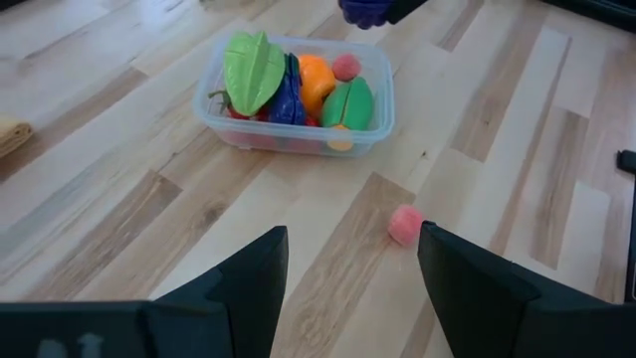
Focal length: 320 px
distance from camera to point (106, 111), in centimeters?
33.0cm.
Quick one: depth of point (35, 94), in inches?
13.2in.
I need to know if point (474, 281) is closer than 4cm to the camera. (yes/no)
No.
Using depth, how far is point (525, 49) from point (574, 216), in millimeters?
255mm.
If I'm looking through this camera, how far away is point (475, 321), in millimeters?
72mm.
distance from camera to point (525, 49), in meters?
0.435m.
